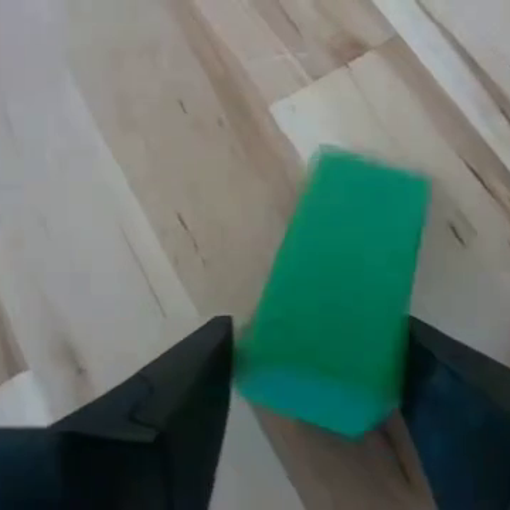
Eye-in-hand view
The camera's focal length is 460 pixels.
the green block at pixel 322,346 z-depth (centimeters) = 9.0
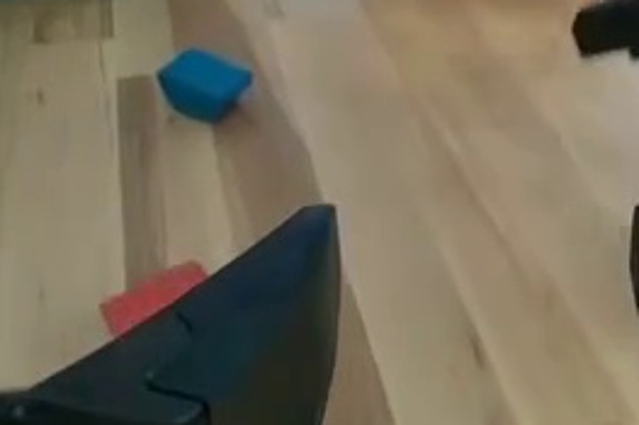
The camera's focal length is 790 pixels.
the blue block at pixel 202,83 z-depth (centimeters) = 39.2
